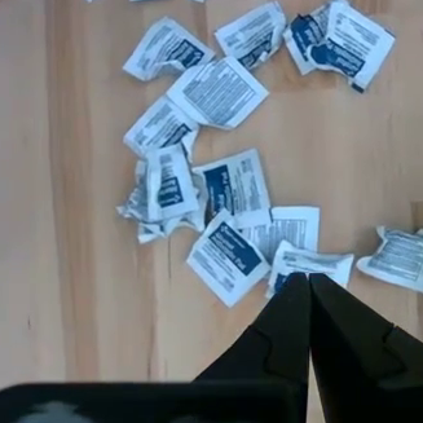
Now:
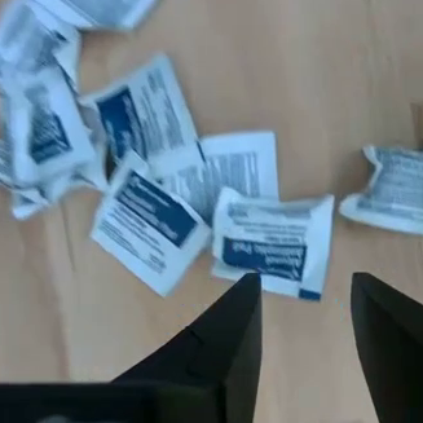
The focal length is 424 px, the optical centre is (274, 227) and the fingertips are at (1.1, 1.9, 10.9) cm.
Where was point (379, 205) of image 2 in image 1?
[382, 265]
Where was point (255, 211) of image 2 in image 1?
[300, 258]
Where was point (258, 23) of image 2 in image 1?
[317, 135]
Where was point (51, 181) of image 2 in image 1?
[167, 221]
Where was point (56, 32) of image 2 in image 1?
[183, 124]
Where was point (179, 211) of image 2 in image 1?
[250, 252]
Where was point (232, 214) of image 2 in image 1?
[285, 258]
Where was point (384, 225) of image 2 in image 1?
[385, 279]
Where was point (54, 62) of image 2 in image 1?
[180, 142]
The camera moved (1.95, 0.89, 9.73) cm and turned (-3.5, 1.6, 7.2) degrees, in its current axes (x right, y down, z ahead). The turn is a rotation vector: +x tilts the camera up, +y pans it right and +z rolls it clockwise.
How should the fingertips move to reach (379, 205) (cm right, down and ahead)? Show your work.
In image 1: (382, 265)
Lens distortion: small
Without the rotation = (382, 265) rotated by (3.5, -1.6, -7.2) degrees = (371, 226)
Shift in y = 226 - 205 = 21 px
Pixels from centre = 226 - 227 = -1 px
Depth = (focal length * move down - pixels from centre * move ahead) / shift = (424 * 0.89 - (-1) * 9.73) / 21 = (377.36 - (-9.73)) / 21 = 387.09 / 21 = 18.4 cm
Right of the camera = (x - centre x) * depth / focal length = (379 - 274) * 18.4 / 424 = 4.6 cm
Down from the camera = (y - centre y) * depth / focal length = (205 - 227) * 18.4 / 424 = -1.0 cm
Offset = (right, down, depth) - fingertips = (4.6, -1.0, 18.4) - (1.1, 1.9, 10.9) = (3.5, -2.9, 7.5) cm
Would the fingertips close on that exact spot? no
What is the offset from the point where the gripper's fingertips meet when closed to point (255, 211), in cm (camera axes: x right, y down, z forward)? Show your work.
In image 1: (300, 258)
Lens distortion: small
Without the rotation = (300, 258) rotated by (3.5, -1.6, -7.2) degrees = (290, 229)
Shift in x = 290 - 255 = 35 px
Pixels from centre = 290 - 274 = 16 px
Depth = (focal length * move right - pixels from centre * move ahead) / shift = (424 * 1.95 - 16 * 9.73) / 35 = (826.8 - 155.68) / 35 = 671.12 / 35 = 19.2 cm
Right of the camera = (x - centre x) * depth / focal length = (255 - 274) * 19.2 / 424 = -0.9 cm
Down from the camera = (y - centre y) * depth / focal length = (211 - 227) * 19.2 / 424 = -0.7 cm
Offset = (right, down, depth) - fingertips = (-0.9, -0.7, 19.2) - (1.1, 1.9, 10.9) = (-2.0, -2.6, 8.3) cm
Would the fingertips close on that exact spot? no
